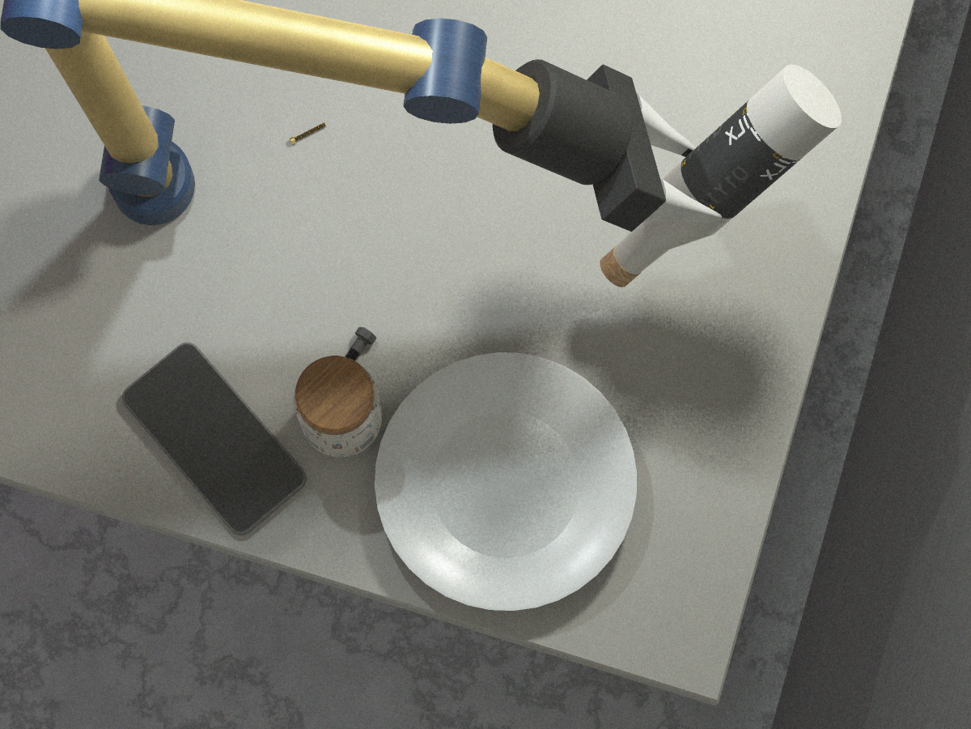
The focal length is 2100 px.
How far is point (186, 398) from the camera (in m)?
1.74
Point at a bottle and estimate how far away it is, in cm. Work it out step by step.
Pixel: (735, 165)
Edge pixels: (605, 276), (824, 86)
Span in the image = √((824 − 605)² + (276 − 86)²) = 290 px
Actual span ≈ 23.6 cm
Depth = focal length × actual span / span in the image = 2100 × 23.6 / 290 = 170.9 cm
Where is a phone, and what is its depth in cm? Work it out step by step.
Pixel: (214, 438)
Edge pixels: (153, 366), (275, 510)
Span in the image = √((275 − 153)² + (510 − 366)²) = 189 px
Actual span ≈ 15.9 cm
Depth = focal length × actual span / span in the image = 2100 × 15.9 / 189 = 176.7 cm
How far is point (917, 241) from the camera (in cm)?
253.6
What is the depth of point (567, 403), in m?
1.74
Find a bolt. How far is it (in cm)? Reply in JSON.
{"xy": [360, 343], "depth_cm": 174.9}
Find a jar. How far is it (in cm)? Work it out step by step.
Pixel: (337, 406)
Edge pixels: (299, 419), (377, 393)
Span in the image = √((377 − 299)² + (419 − 393)²) = 82 px
Actual span ≈ 6.5 cm
Depth = focal length × actual span / span in the image = 2100 × 6.5 / 82 = 166.5 cm
